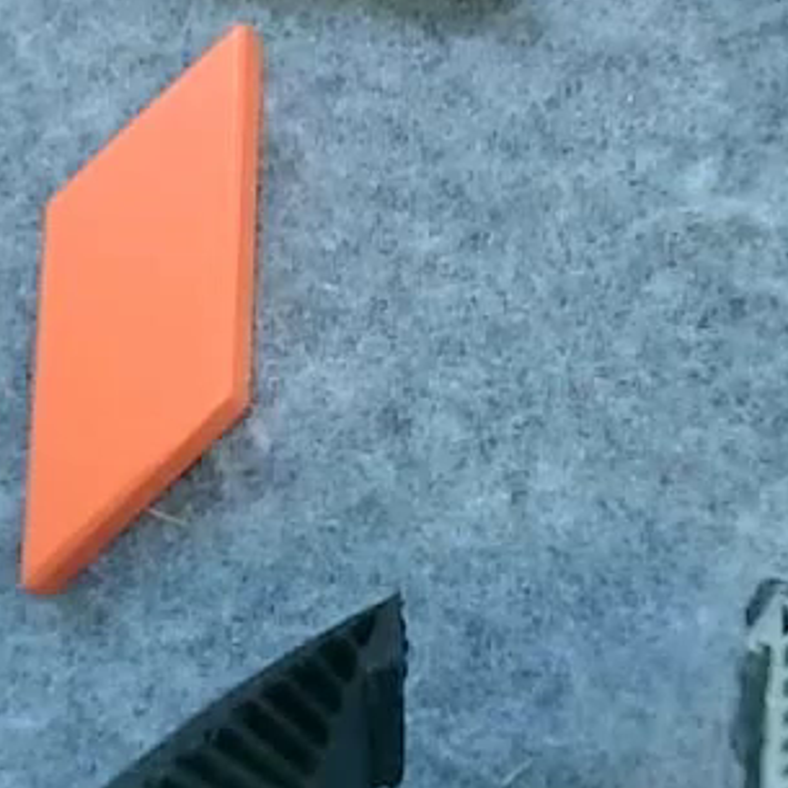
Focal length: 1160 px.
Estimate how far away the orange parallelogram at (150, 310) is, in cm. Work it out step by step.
Real span ≈ 2.6 cm
Edges: (40, 304), (254, 316)
Span in the image = sqrt((254 - 40)^2 + (316 - 304)^2) = 214 px
Distance from the camera = focal length * real span / span in the image = 1160 * 2.6 / 214 = 14.1 cm
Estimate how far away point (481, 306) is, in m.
0.143
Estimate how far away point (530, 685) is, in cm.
13.6
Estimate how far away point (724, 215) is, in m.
0.141
